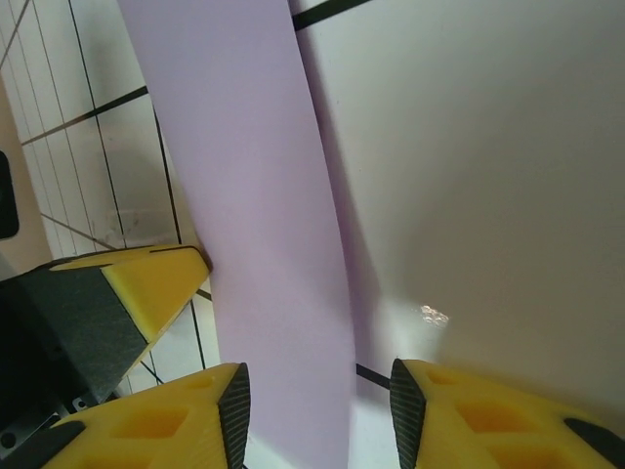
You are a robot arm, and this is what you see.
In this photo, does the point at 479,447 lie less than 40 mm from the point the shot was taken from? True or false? False
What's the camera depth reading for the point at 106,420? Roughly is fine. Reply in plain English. Close to 65 mm.
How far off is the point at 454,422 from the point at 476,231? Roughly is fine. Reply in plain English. Roughly 38 mm in a straight line.
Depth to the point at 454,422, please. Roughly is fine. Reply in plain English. Approximately 63 mm.
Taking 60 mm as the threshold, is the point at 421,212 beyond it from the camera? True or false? True
